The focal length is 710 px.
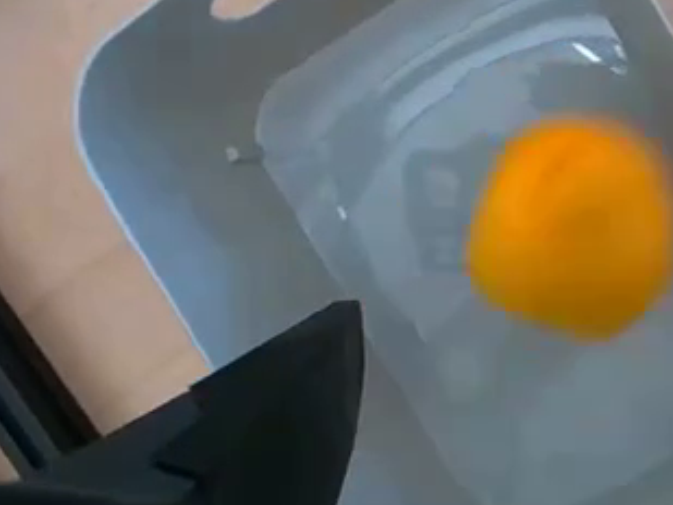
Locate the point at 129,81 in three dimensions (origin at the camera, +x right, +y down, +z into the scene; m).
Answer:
(-0.049, -0.042, 0.184)

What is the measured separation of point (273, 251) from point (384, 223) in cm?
4.1

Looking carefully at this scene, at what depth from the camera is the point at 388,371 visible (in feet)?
0.820

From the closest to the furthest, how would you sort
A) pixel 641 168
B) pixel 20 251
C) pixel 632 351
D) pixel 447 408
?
pixel 641 168 < pixel 632 351 < pixel 447 408 < pixel 20 251

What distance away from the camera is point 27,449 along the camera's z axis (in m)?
0.289

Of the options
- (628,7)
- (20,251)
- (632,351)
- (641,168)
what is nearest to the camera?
(641,168)

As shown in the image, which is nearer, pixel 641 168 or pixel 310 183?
pixel 641 168

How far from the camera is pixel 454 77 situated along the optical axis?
0.228 meters

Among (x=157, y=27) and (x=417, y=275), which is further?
(x=417, y=275)

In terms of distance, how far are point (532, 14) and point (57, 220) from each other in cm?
18.9

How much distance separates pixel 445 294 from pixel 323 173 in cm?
5.9

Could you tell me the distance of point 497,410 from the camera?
0.241 m

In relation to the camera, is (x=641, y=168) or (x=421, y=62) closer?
(x=641, y=168)

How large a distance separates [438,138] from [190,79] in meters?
0.080

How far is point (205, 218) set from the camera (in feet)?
0.670

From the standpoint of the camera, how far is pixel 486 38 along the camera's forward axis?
0.223 m

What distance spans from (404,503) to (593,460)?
0.067 metres

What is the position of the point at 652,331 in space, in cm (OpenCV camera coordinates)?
(10.4, 2.7, 22.1)

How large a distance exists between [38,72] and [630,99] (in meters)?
0.212

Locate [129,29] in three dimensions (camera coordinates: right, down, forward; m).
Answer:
(-0.047, -0.052, 0.173)

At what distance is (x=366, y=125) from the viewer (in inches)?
9.41

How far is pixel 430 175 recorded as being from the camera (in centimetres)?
23.5

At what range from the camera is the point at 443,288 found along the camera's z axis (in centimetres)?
24.0
